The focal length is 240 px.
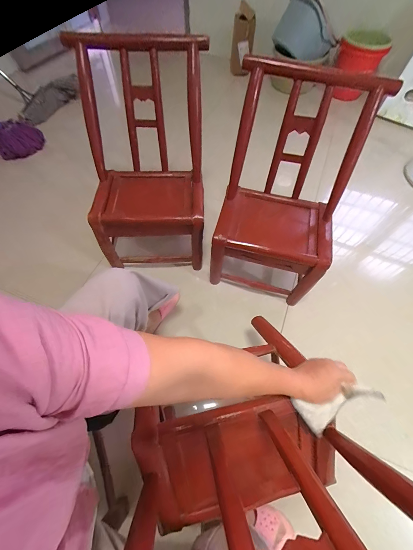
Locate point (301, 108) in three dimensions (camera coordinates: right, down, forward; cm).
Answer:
(26.2, -46.1, 66.4)

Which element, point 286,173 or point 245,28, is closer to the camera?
point 286,173

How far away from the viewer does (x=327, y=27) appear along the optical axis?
147.8 cm

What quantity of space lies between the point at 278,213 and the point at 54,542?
0.860 metres

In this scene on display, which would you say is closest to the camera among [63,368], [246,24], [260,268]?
[63,368]

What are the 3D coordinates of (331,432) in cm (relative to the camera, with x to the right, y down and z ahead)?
(22.6, 28.5, 43.4)

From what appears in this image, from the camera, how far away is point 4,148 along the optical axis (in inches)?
47.57

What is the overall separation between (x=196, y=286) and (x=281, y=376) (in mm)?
677

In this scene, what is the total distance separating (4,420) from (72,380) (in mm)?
45

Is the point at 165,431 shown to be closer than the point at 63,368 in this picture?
No

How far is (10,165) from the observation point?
1297mm

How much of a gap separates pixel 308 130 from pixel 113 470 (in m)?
1.120

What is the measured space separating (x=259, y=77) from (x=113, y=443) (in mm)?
1084

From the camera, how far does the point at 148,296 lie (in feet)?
2.186

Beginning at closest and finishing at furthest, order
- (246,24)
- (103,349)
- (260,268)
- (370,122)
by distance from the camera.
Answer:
(103,349) < (370,122) < (260,268) < (246,24)

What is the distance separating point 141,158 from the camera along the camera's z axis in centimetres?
98.0

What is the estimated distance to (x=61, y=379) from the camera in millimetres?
186

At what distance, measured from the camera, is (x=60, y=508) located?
0.668 ft

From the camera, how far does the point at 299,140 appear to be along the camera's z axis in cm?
70.8

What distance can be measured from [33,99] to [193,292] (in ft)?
4.673

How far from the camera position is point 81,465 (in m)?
0.256

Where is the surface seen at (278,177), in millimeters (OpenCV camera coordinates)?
(239, -323, 798)

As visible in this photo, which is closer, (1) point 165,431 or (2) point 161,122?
(1) point 165,431
